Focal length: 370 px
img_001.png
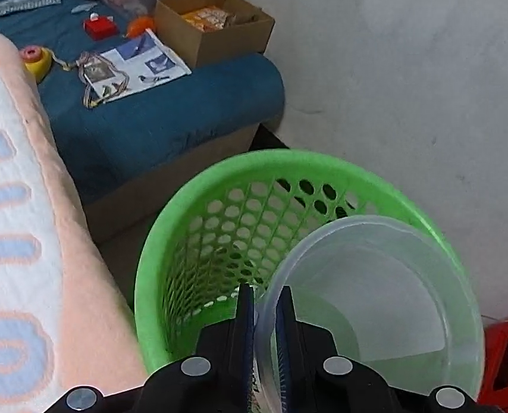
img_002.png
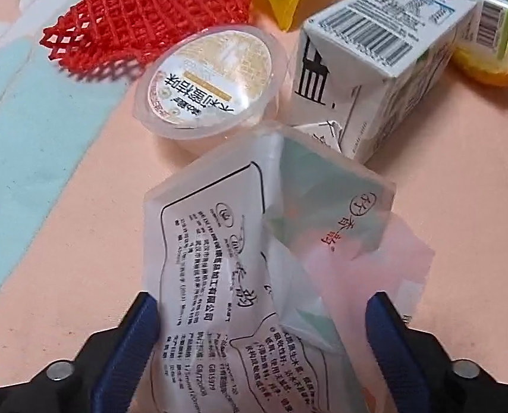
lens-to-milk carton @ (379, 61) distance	0.11m
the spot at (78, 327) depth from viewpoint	0.13m
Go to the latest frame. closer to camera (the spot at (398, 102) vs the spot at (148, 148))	the spot at (398, 102)
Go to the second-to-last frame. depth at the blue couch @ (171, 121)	0.75m
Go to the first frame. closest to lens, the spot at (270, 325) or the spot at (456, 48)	the spot at (270, 325)
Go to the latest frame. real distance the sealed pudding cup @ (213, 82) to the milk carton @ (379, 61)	0.07m
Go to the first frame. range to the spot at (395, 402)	0.07m
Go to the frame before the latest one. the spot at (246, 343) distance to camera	0.09m
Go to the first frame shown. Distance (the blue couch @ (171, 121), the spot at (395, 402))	0.75m
